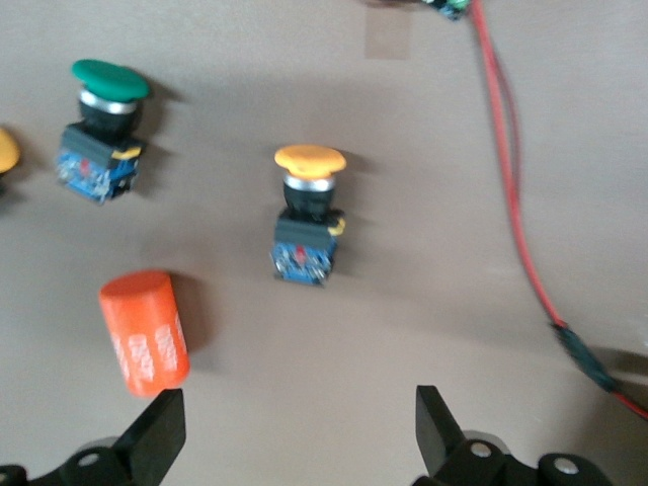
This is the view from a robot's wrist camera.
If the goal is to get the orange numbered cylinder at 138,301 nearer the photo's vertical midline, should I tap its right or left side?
Left
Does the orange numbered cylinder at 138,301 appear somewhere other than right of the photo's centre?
Yes
